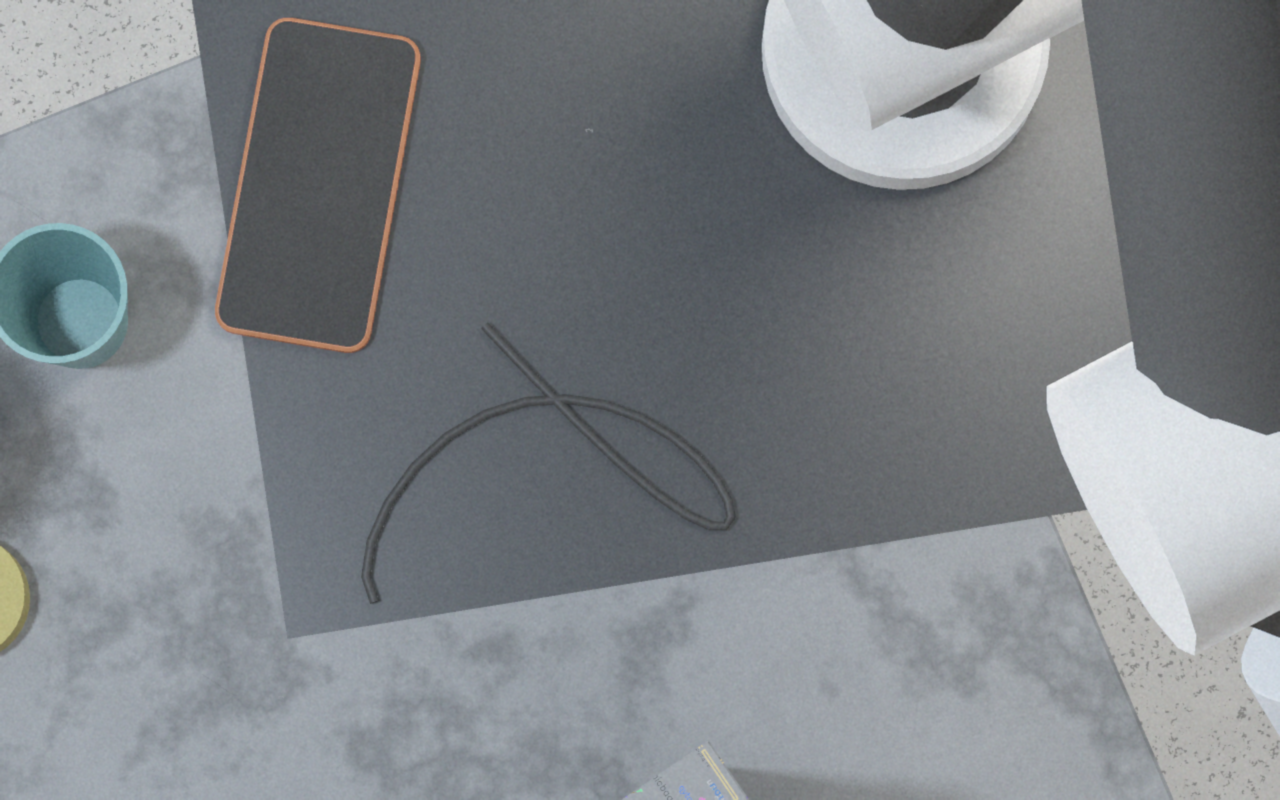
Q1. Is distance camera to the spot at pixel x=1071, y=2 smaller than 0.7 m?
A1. No

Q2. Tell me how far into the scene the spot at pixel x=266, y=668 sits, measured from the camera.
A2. 1.92 m

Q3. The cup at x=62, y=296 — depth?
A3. 1.94 m

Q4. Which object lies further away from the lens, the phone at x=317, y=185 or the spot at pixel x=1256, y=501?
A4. The phone at x=317, y=185

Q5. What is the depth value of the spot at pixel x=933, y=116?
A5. 1.93 m

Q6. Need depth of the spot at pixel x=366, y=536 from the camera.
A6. 1.93 m

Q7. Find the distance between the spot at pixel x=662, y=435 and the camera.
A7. 1.94 m

